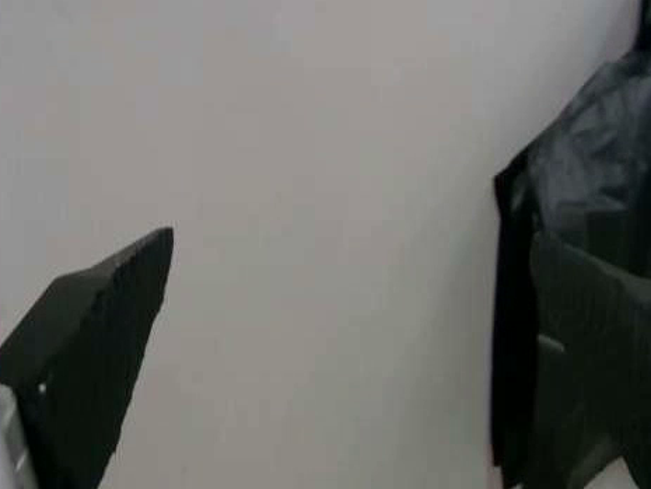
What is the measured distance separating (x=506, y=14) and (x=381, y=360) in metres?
0.308

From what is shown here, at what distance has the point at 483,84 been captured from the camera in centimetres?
47.1

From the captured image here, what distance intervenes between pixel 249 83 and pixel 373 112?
131mm

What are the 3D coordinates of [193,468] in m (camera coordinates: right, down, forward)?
(-0.166, 0.213, 0.569)

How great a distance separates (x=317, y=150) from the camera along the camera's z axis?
1.594 ft

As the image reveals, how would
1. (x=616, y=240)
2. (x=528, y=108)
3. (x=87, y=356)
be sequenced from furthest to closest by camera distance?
(x=528, y=108) → (x=616, y=240) → (x=87, y=356)

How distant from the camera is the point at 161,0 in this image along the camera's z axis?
45.7 centimetres

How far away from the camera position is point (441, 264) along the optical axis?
0.510 meters

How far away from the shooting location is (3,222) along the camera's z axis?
0.505 meters

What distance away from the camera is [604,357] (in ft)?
0.317

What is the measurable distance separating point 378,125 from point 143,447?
16.24 inches

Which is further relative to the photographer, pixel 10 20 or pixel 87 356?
pixel 10 20

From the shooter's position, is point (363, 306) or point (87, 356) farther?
point (363, 306)

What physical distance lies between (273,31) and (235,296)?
8.72 inches

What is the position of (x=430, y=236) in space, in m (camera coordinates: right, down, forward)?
(0.117, -0.007, 0.504)

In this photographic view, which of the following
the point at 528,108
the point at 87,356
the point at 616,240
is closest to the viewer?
the point at 87,356

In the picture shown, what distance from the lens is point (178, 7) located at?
458mm

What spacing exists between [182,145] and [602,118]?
0.411 meters

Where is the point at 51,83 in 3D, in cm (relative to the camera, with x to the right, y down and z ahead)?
(-29.2, -12.9, 47.4)

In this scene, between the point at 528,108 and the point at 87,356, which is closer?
the point at 87,356

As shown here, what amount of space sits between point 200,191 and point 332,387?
230mm

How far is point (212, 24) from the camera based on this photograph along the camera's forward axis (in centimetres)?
46.1

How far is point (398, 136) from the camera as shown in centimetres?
48.2
